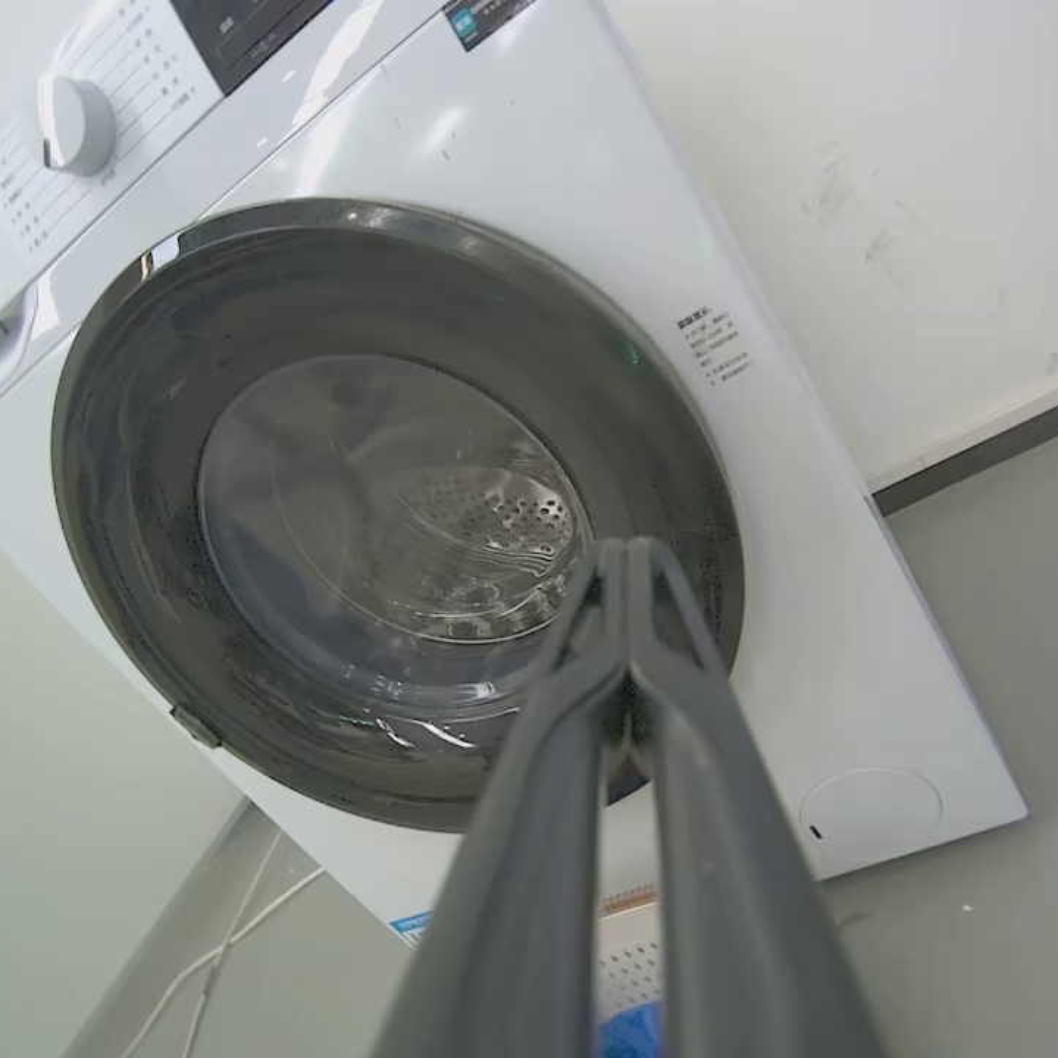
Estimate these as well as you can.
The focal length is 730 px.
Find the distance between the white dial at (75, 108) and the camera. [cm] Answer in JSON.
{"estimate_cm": 41.3}

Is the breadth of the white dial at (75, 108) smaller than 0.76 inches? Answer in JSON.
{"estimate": false}

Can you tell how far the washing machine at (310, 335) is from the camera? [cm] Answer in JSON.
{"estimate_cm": 43.8}

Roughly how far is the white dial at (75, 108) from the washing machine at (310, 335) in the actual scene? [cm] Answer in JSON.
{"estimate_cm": 18.6}

